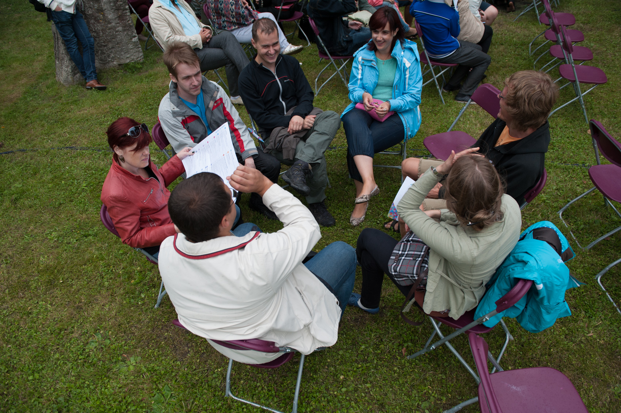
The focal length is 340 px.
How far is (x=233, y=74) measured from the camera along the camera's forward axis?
4.90 m

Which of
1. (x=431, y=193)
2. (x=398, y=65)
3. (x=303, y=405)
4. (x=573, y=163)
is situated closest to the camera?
(x=303, y=405)

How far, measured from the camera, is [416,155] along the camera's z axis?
13.7ft

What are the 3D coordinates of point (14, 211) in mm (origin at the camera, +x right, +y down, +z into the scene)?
(-3169, 59, 3676)

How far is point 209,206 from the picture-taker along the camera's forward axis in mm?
1324

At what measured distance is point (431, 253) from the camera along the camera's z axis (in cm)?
181

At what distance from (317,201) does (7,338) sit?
8.94ft

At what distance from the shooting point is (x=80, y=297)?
9.49ft

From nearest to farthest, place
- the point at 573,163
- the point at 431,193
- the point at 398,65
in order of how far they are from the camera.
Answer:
the point at 431,193, the point at 398,65, the point at 573,163

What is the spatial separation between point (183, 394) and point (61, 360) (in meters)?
0.99

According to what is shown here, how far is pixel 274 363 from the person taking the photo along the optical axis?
188 centimetres

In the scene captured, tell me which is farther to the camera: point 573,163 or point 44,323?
point 573,163

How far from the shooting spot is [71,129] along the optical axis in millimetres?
4938

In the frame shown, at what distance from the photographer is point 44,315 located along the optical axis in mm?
2773

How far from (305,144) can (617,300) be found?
2.79 metres

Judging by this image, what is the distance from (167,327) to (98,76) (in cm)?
539

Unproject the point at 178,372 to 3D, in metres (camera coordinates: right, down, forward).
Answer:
(-0.93, 1.16, 2.41)

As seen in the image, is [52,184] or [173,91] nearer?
[173,91]

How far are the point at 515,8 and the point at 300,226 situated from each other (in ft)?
29.0

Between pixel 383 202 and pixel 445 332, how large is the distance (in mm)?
1432

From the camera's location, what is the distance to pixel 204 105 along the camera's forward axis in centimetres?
298

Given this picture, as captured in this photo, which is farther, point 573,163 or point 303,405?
point 573,163

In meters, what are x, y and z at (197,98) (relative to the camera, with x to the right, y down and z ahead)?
(-0.96, -0.91, 2.89)
